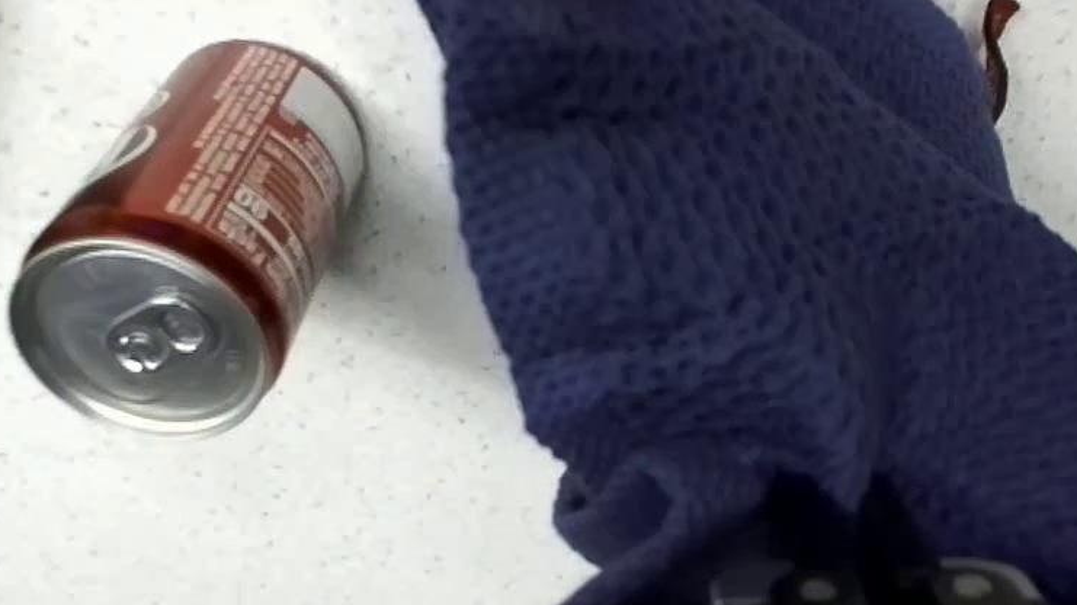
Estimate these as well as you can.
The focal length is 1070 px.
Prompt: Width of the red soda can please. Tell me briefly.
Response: The span of the red soda can from edge to edge is 5.4 cm.

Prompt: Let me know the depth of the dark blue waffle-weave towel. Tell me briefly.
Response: From the lens, the dark blue waffle-weave towel is about 13.9 cm away.

